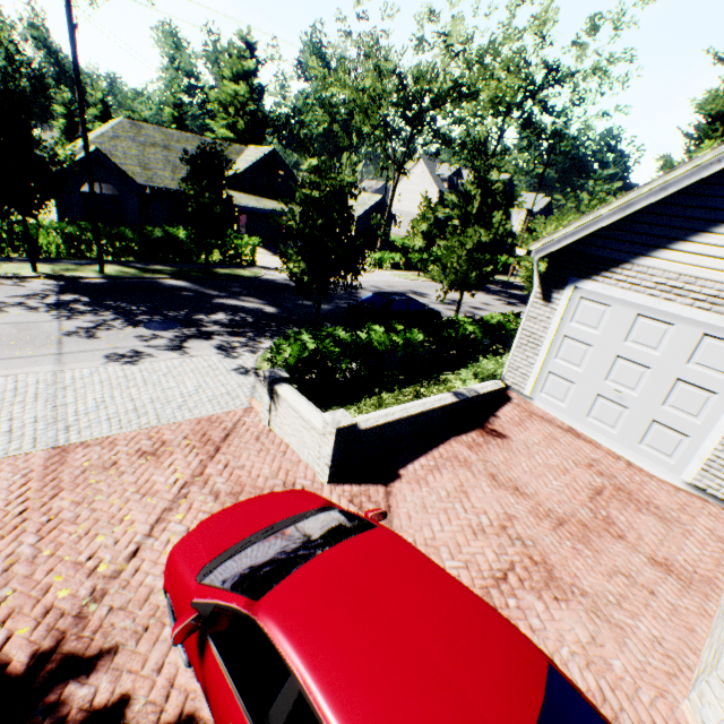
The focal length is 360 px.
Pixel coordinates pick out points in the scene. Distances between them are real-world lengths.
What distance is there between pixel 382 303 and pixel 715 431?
11.0 metres

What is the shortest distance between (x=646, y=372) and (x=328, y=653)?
781 cm

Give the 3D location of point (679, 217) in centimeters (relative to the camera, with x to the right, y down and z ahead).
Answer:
(566, -257, 646)

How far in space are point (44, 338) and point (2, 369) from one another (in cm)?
199

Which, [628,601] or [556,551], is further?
[556,551]

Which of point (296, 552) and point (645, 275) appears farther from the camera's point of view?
point (645, 275)

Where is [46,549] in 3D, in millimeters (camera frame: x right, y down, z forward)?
(-4165, 2475, 4785)

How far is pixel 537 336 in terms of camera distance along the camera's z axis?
8734 mm

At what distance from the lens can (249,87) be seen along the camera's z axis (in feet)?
187

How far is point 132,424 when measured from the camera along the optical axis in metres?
7.94

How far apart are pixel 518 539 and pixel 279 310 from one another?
13893 millimetres

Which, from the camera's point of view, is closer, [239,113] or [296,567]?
[296,567]

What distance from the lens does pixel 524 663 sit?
7.45 feet

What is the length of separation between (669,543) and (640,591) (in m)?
1.48

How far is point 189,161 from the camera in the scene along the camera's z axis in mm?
17125

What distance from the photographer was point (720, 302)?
618cm

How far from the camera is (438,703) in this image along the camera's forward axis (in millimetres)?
2008

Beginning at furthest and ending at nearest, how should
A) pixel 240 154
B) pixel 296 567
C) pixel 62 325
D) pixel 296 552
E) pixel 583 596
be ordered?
pixel 240 154 → pixel 62 325 → pixel 583 596 → pixel 296 552 → pixel 296 567

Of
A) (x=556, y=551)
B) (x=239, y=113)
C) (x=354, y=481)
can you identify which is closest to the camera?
(x=556, y=551)

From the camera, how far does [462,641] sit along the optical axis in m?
2.33

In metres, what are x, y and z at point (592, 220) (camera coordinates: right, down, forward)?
(4.50, -2.77, 7.07)

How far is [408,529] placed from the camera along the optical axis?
542 cm

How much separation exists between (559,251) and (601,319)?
5.76ft
